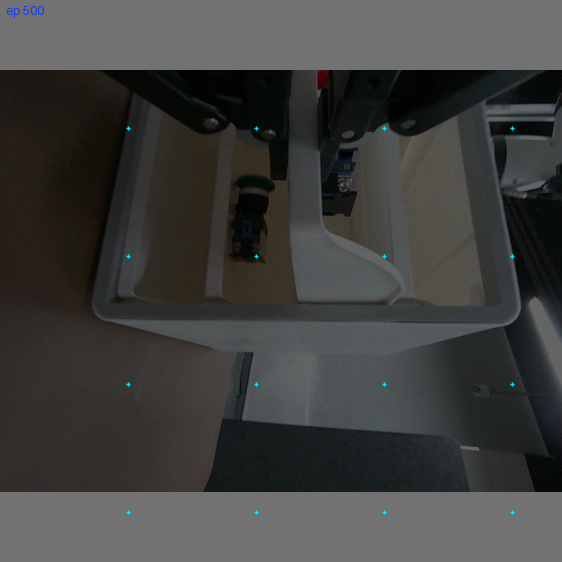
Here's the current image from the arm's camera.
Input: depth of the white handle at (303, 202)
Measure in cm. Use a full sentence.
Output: The camera is separated from the white handle at (303, 202) by 13 cm.
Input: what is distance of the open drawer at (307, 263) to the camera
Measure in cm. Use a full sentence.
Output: The scene depth at the open drawer at (307, 263) is 16 cm.
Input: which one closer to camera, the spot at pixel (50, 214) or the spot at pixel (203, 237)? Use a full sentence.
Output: Of the spot at pixel (50, 214) and the spot at pixel (203, 237), the camera is closer to the spot at pixel (50, 214).
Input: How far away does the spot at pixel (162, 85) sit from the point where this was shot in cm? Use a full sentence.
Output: The estimated depth of the spot at pixel (162, 85) from the camera is 9 cm.
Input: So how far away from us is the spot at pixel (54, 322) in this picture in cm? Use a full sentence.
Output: The picture puts the spot at pixel (54, 322) at a depth of 22 cm.
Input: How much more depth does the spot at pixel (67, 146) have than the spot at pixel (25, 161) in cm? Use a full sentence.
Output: The camera's distance to the spot at pixel (67, 146) is greater than its distance to the spot at pixel (25, 161) by 3 cm.
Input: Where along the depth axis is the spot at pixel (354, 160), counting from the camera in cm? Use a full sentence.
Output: The spot at pixel (354, 160) is at a depth of 28 cm.
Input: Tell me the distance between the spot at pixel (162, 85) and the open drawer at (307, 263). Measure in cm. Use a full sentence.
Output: The estimated distance from the open drawer at (307, 263) to the spot at pixel (162, 85) is 9 cm.
